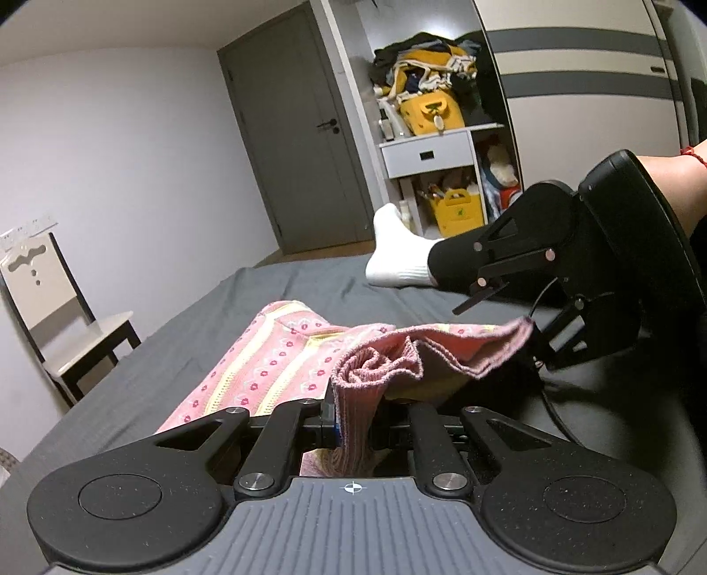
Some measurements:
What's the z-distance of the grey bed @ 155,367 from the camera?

around 0.529 m

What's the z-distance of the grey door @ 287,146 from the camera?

around 2.318 m

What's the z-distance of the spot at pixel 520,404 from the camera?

around 0.253 m

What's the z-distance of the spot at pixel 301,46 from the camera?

around 1.837 m

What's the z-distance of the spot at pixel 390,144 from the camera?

around 1.690 m

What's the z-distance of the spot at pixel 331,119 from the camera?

around 2.122 m

